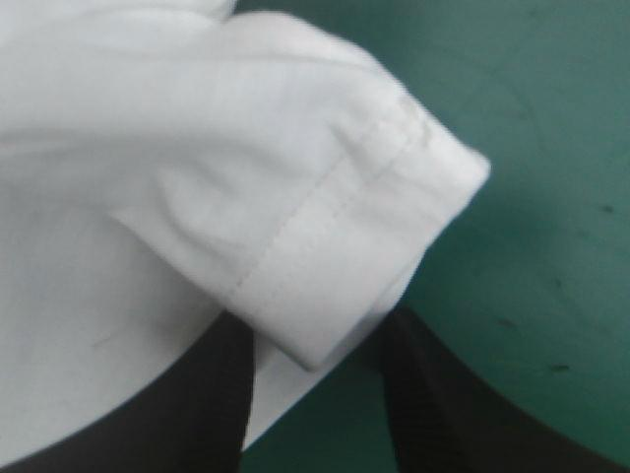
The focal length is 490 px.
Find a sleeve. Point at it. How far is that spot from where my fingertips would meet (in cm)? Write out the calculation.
Where the fingertips would meet: pixel (319, 341), depth ≈ 12.2 cm
Sleeve: pixel (250, 143), depth ≈ 8.4 cm
Forward = object depth - fingertip depth = 8.4 - 12.2 = -3.8 cm
Right of the fingertips ≈ -1.2 cm
Down from the fingertips ≈ -4.4 cm
Total distance = sqrt(forward^2 + right^2 + down^2) = sqrt((-3.8)^2 + (-1.2)^2 + (-4.4)^2) = 5.9 cm
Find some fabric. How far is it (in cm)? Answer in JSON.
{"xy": [200, 165], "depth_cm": 8.7}
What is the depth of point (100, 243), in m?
0.104
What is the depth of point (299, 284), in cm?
9.0
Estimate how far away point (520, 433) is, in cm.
7.0
